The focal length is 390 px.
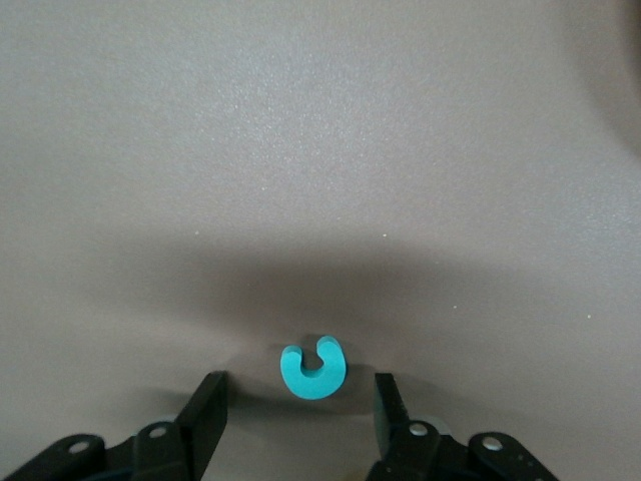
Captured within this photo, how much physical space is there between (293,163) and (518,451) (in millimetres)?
114

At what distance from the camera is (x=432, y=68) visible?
142 mm

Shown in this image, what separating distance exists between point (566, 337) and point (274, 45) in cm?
16.1

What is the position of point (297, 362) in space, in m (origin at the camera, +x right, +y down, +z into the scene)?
(-0.010, 0.045, 0.148)

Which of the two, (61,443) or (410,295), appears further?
(410,295)

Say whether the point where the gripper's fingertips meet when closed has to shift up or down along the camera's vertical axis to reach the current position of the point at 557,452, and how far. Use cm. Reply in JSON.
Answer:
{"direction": "down", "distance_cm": 2.6}

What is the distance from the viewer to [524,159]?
0.148 meters

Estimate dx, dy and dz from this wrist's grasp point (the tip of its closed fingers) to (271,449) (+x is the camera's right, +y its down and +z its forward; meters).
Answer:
(-0.011, 0.022, -0.006)

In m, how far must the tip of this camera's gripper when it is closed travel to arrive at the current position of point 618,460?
0.139

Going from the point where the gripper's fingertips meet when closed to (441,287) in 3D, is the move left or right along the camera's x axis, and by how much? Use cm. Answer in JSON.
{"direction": "right", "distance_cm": 5.7}

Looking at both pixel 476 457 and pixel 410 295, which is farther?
pixel 410 295

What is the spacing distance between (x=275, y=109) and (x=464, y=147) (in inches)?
2.83

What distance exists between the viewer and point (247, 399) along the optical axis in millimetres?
156

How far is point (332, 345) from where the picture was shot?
0.149 metres

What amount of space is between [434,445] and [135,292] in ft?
0.385

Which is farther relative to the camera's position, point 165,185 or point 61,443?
point 165,185

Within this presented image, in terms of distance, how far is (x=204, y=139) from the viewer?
0.469ft

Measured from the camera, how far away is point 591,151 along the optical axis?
0.486 ft

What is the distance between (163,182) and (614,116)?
0.566 ft

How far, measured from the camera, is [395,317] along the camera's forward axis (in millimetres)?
154

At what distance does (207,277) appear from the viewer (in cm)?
14.9

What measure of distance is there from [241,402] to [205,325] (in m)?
0.035

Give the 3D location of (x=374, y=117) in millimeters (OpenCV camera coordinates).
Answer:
(19, -47, 144)

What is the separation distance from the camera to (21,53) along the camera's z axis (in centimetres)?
13.8

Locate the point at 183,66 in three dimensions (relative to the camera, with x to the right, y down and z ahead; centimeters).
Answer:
(-5.1, -6.5, 14.0)
